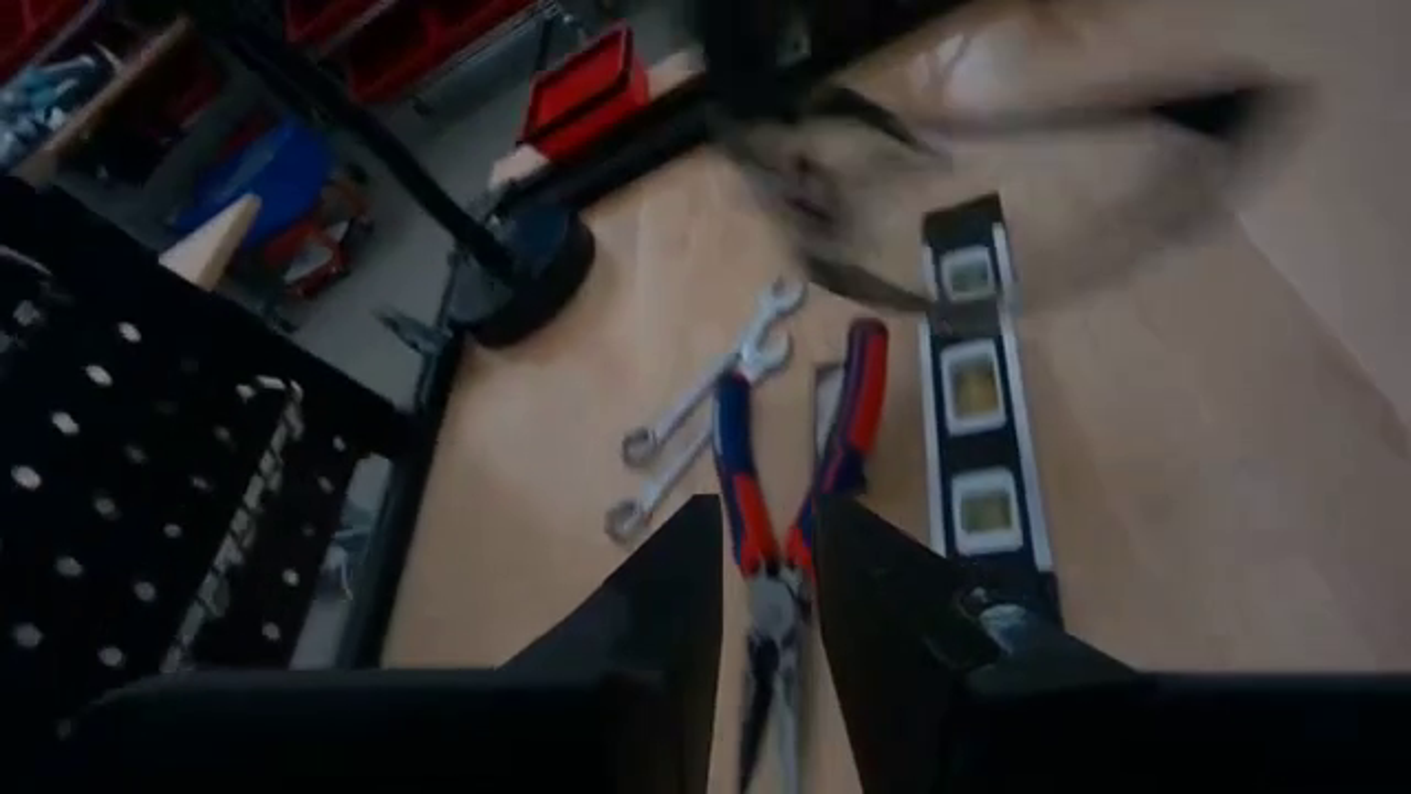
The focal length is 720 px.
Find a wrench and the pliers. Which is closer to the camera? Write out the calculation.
Wrench: at (781, 298), depth ≈ 40.5 cm
Pliers: at (777, 570), depth ≈ 29.8 cm
Compare the depths: 29.8 < 40.5
Closer to the camera: pliers
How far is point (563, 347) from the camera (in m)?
0.50
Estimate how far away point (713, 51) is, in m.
0.21
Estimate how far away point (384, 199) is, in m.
3.29
